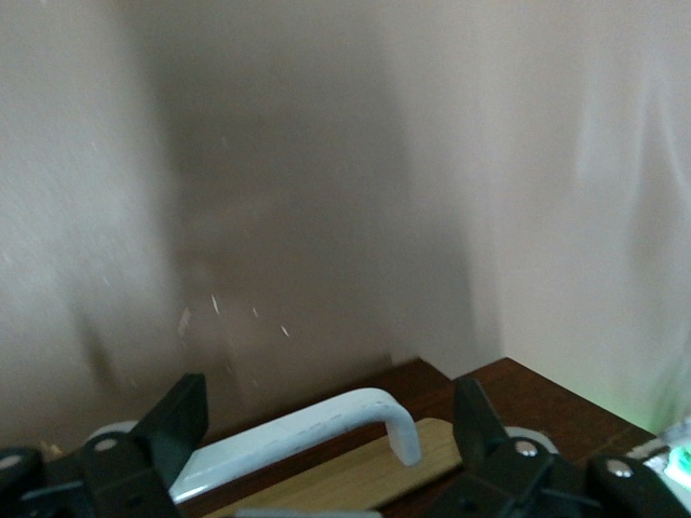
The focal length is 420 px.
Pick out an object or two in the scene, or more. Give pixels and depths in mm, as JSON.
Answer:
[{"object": "white handle", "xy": [313, 432], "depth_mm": 149}]

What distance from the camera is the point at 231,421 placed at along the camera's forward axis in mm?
289

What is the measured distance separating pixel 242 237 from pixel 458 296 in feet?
0.586

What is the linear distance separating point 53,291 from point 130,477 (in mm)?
194

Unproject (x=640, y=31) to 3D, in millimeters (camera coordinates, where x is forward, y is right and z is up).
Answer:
(356, 250, 199)

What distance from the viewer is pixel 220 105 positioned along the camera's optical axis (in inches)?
9.75

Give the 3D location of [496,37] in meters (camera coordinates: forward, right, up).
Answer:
(0.306, 0.109, 0.167)

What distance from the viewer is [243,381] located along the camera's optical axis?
0.942ft

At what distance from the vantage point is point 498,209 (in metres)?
0.338

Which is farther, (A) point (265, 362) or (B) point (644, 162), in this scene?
(B) point (644, 162)

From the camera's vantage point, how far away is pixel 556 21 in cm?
32.3

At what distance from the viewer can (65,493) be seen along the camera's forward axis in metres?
0.091

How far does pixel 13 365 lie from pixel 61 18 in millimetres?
188

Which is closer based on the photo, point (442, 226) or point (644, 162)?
point (442, 226)

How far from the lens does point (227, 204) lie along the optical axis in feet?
0.855

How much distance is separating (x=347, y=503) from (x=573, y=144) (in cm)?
33.1

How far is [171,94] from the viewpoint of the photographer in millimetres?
237
